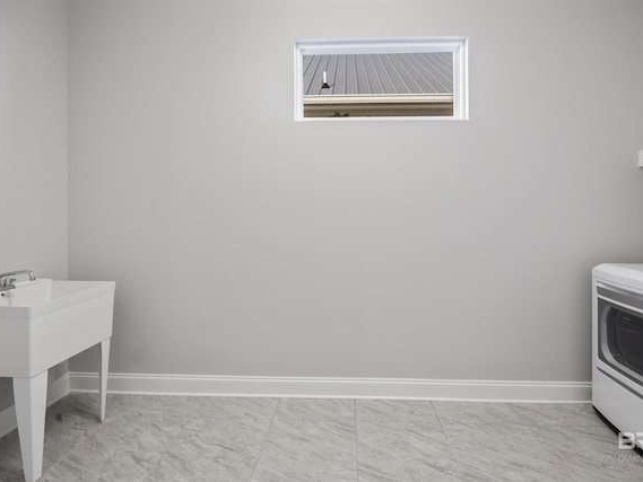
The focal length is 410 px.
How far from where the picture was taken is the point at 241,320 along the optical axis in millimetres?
2465

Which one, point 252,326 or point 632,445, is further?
point 252,326

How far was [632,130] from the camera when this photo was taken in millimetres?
2273

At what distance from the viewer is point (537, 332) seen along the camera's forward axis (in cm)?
234

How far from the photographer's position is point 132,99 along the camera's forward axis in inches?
97.1

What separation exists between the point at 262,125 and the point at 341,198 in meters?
0.62

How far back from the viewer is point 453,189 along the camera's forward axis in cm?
235

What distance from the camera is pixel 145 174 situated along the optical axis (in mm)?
2470

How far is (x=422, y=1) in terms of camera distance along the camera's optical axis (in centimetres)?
235

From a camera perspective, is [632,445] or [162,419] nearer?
[632,445]

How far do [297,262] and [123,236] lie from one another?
1.05m

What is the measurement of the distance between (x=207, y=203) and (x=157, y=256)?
44cm

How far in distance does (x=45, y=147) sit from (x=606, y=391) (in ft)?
10.6

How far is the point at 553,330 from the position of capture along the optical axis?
233 centimetres

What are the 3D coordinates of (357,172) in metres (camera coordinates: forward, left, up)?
(2.39, -0.21, 0.40)

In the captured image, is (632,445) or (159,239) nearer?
(632,445)

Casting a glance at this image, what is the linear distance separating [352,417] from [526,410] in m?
0.96

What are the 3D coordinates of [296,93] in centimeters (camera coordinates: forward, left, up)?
(244, 15, 87)

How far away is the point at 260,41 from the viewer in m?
2.41

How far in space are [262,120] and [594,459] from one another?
2352 mm

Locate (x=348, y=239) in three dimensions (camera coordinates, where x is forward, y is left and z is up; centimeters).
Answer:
(241, -16, 1)
